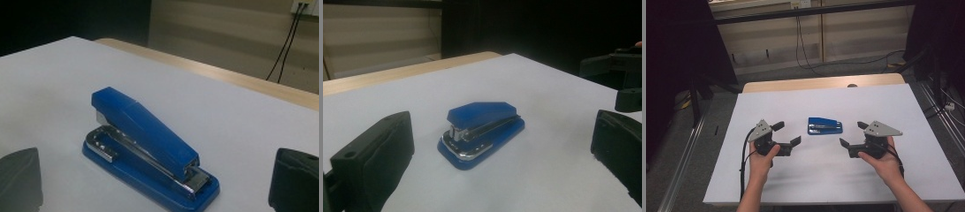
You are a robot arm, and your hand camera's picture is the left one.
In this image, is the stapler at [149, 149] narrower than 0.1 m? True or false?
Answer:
True.
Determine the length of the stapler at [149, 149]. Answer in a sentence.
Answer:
The estimated length of the stapler at [149, 149] is 129 mm.
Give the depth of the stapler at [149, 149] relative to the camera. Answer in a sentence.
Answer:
In this image, the depth of the stapler at [149, 149] is roughly 215 mm.
